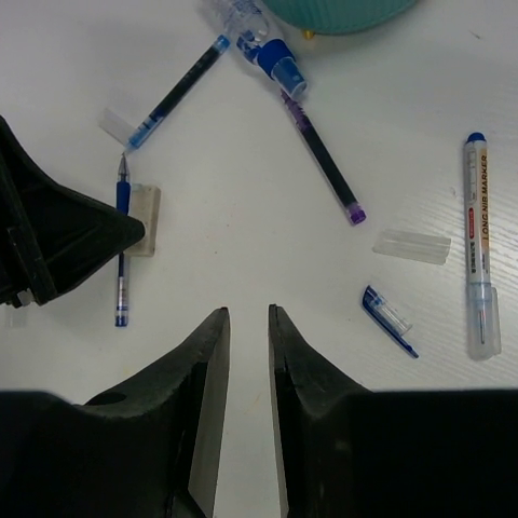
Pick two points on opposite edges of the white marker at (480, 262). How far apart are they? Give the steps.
True size ~ 13.4 cm
Edges: (476, 133), (484, 358)
Apparent size = sqrt((484 - 476)**2 + (358 - 133)**2) = 225 px
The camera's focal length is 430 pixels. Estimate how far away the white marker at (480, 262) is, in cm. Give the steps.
Distance from the camera = focal length * true size / apparent size = 430 * 13.4 / 225 = 25.6 cm
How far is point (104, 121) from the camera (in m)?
0.357
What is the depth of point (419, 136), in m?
0.274
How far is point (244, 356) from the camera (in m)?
0.287
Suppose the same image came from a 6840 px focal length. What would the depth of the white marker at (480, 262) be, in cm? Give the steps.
Distance from the camera = focal length * true size / apparent size = 6840 * 13.4 / 225 = 407.4 cm
